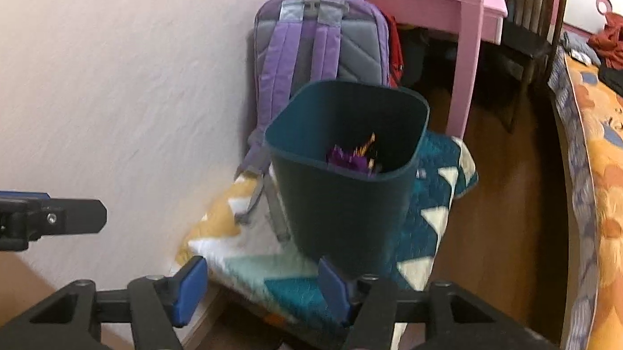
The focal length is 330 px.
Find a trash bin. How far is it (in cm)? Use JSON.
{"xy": [346, 217], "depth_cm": 45.9}
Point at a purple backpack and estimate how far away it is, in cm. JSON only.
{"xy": [312, 34], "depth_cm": 62.2}
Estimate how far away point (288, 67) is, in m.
0.655
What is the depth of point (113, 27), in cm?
45.6
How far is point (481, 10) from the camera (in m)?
0.577
